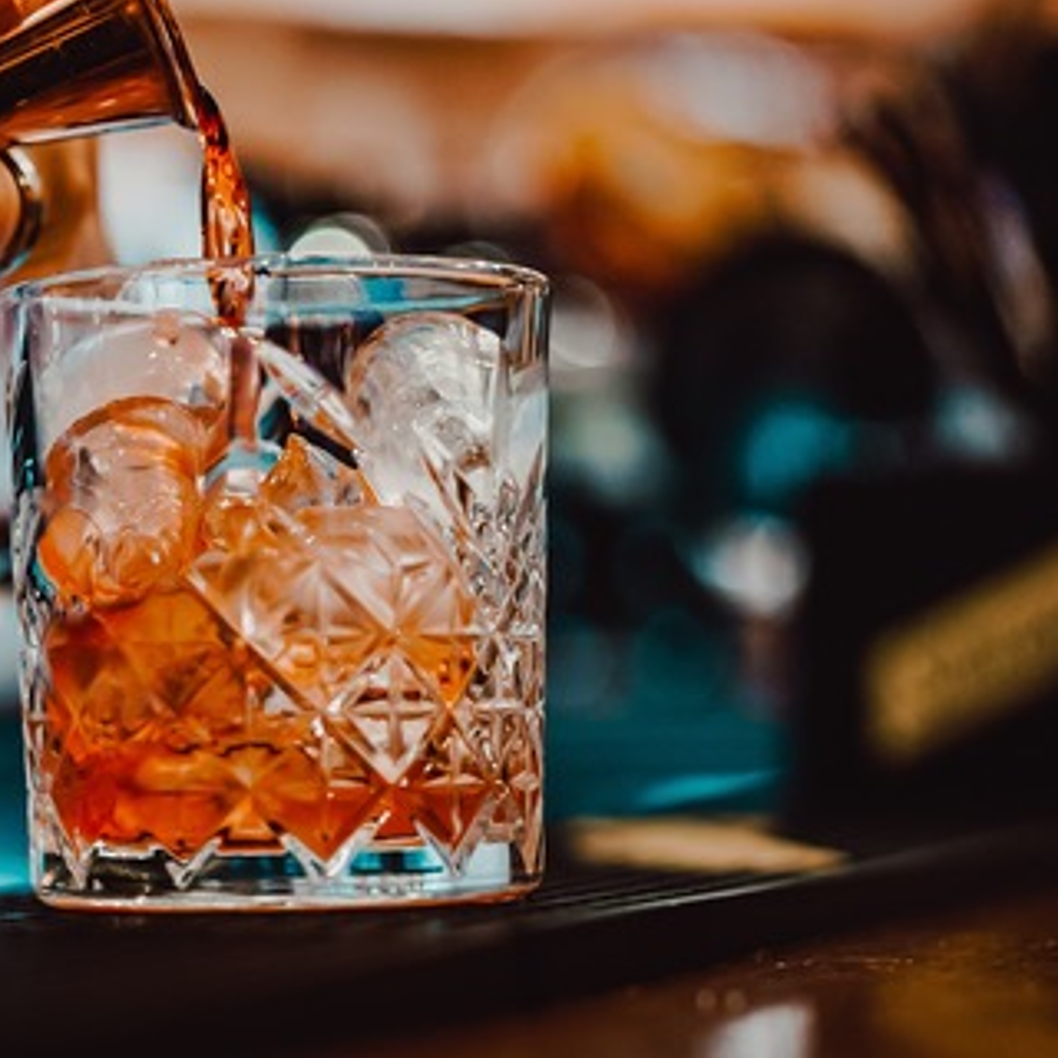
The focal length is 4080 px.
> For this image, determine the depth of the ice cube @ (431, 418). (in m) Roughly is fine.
0.60 m
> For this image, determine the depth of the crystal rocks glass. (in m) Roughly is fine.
0.59 m
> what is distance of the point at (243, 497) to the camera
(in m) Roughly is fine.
0.60 m
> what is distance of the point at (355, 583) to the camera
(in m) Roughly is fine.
0.59 m
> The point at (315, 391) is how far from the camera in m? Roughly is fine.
0.60 m
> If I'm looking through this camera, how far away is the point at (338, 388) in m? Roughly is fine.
0.60 m
